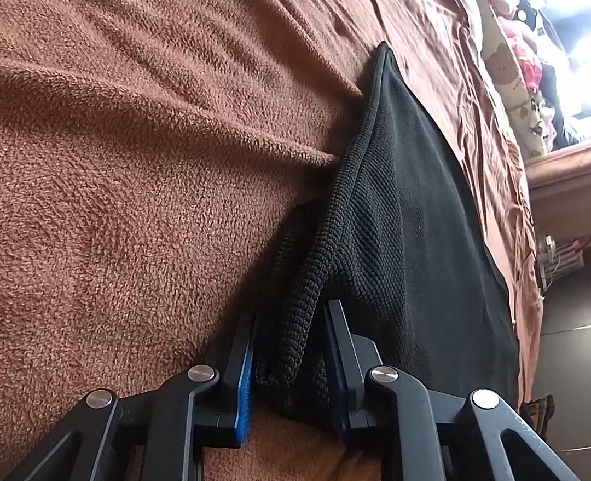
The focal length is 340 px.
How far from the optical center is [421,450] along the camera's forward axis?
52 mm

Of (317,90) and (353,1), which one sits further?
(353,1)

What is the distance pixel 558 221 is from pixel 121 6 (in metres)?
2.24

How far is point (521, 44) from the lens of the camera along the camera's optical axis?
1285 mm

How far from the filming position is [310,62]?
175 millimetres

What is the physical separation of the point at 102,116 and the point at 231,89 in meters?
0.07

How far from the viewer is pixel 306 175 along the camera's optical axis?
5.80 inches

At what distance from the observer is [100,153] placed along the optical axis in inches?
3.21

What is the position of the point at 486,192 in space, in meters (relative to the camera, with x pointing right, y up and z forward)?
(0.356, 0.084, 0.551)

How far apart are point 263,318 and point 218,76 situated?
9.9 centimetres

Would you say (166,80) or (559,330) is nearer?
(166,80)

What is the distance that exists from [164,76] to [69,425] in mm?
117

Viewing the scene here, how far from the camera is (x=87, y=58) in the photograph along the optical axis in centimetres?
8.3

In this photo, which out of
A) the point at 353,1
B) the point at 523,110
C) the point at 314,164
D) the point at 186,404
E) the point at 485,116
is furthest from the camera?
the point at 523,110

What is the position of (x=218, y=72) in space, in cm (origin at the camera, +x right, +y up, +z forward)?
(-3.4, 7.3, 13.1)

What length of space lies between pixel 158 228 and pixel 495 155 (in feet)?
2.38

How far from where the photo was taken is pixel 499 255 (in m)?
0.56

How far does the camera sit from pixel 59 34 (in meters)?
0.07

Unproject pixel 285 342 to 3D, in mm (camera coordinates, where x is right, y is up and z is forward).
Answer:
(-3, -32, 103)

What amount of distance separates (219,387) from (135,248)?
0.04 m

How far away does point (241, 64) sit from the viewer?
14.3cm

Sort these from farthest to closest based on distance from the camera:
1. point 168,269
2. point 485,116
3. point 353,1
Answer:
point 485,116 > point 353,1 > point 168,269
